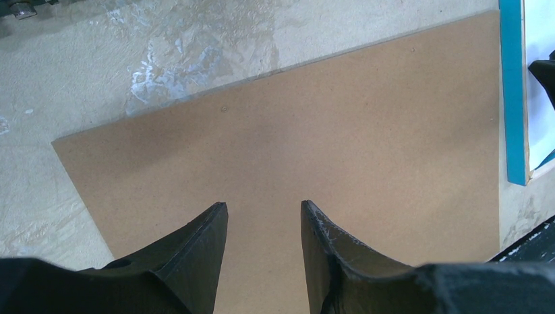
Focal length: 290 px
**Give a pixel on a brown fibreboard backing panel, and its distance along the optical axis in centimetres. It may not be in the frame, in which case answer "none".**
[313, 129], 24.6 cm

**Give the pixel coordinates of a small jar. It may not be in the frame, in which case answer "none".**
none

